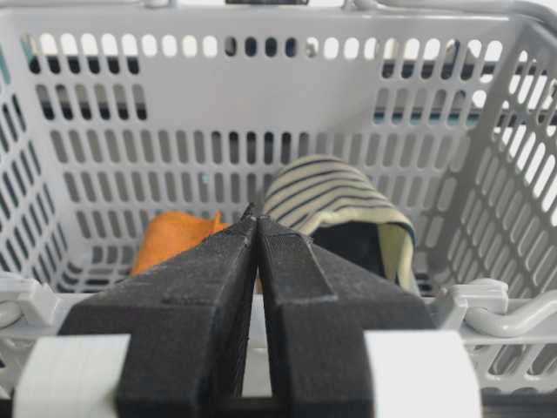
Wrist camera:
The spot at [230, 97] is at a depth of 39.4 cm.
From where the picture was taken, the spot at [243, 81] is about 38.5 cm away.
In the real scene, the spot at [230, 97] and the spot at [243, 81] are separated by 1.6 cm, point to point.
